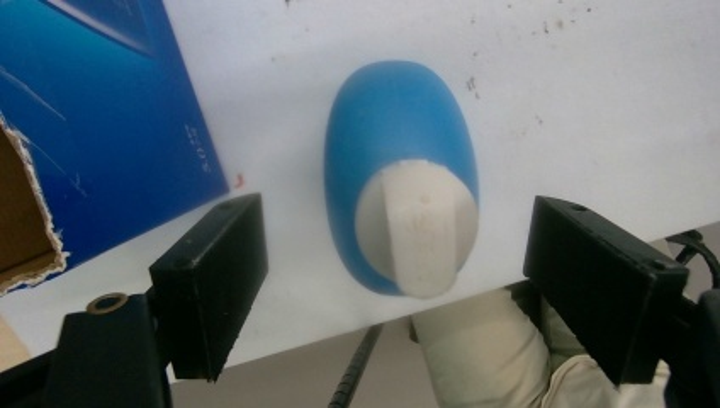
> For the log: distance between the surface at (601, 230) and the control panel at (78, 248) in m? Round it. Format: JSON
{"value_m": null}
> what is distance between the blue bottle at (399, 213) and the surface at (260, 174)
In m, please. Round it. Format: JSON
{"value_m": 0.21}
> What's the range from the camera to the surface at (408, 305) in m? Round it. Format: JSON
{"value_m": 0.31}
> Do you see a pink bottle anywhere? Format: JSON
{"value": false}
